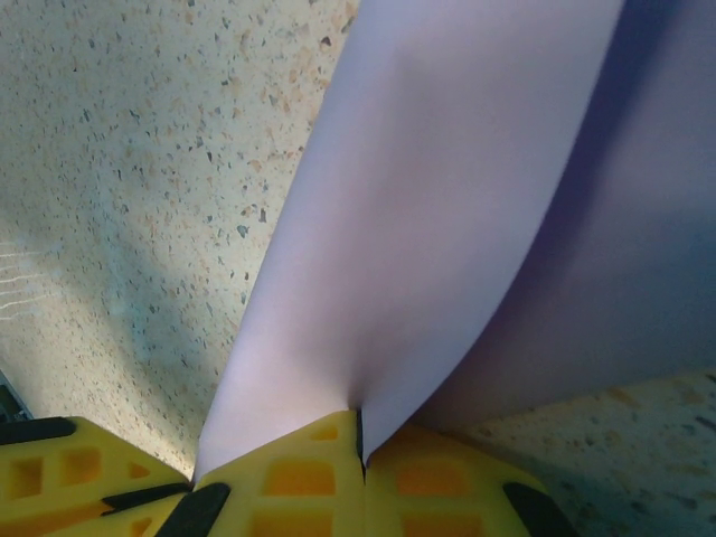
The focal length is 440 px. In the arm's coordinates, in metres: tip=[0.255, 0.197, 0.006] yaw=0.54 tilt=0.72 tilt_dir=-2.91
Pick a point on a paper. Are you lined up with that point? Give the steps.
Paper: pixel (448, 203)
Where the gripper would land if it went straight down: (371, 432)
Gap right in the picture ≈ 0.018 m
Gap up in the picture ≈ 0.050 m
Picture right, in the arm's axes = (cos(yaw), sin(yaw)) = (cos(0.54), sin(0.54)) = (0.858, 0.514)
Picture up, in the arm's axes = (-sin(yaw), cos(yaw)) = (-0.514, 0.858)
Move = gap right × picture right + gap up × picture up = 0.018 × (0.858, 0.514) + 0.050 × (-0.514, 0.858) = (-0.010, 0.052) m
Target = tip + move = (0.255, 0.197) + (-0.010, 0.052) = (0.245, 0.249) m
Length of the move = √((-0.010)² + 0.052²) = 0.053 m
Lined up (within 0.02 m)? 0.053 ≥ 0.02, so no
